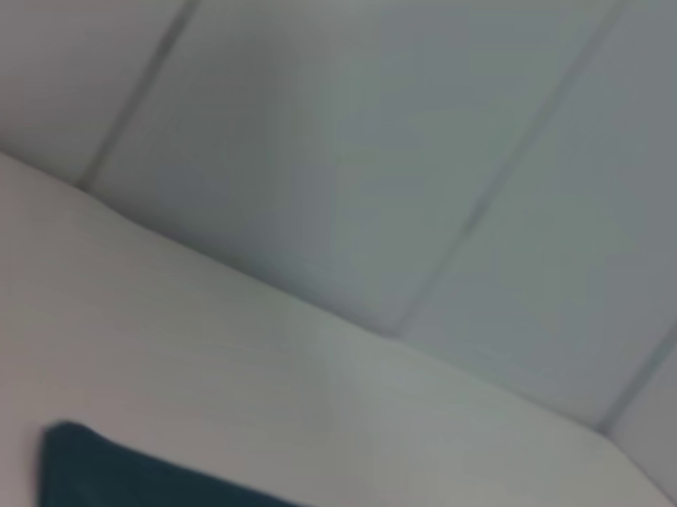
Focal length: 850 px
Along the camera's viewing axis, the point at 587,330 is 44.4 in out.
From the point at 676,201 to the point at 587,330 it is 8.0 in.
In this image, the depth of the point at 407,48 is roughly 35.3 in.
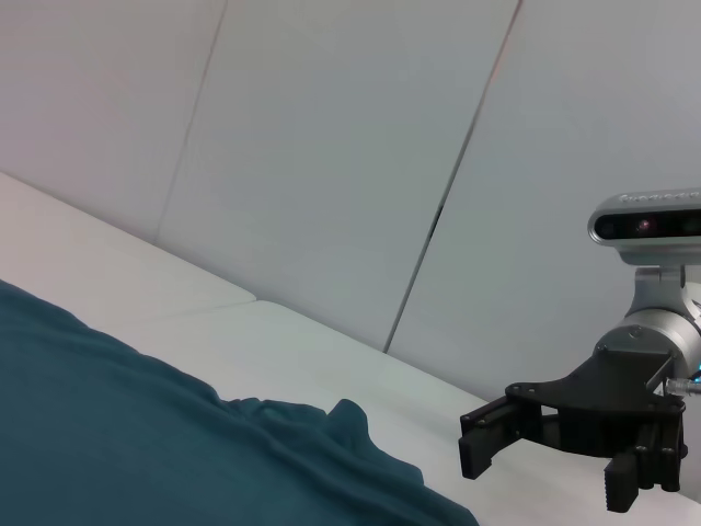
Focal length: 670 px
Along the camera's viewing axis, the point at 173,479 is 16.6 in out.
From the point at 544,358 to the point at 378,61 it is 17.1 in.
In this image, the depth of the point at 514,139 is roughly 32.4 in.
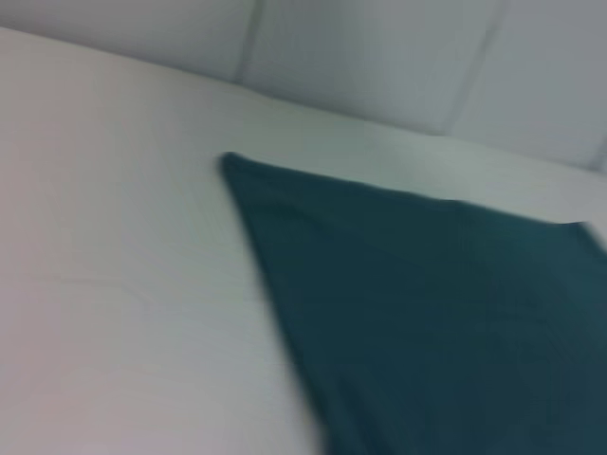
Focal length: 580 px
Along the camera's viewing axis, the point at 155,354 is 13.5 in out.
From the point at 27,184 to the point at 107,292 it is 5.9 in.
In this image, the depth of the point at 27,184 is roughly 18.5 in.
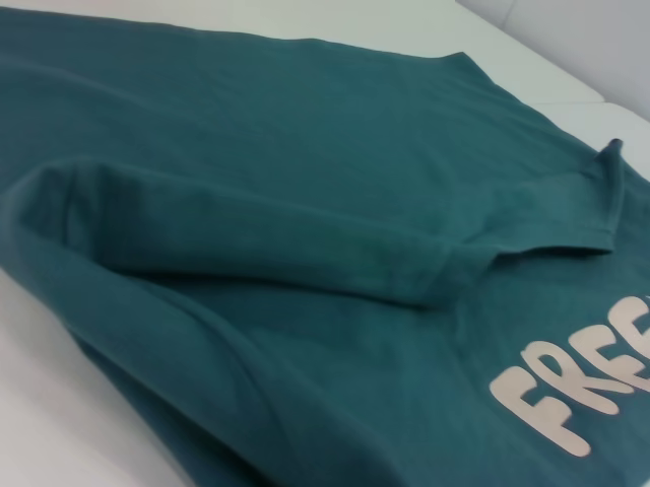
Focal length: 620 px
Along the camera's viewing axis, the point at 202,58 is 18.7 in out.
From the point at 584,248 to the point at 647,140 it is 14.9 in.
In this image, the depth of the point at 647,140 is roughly 28.7 in.
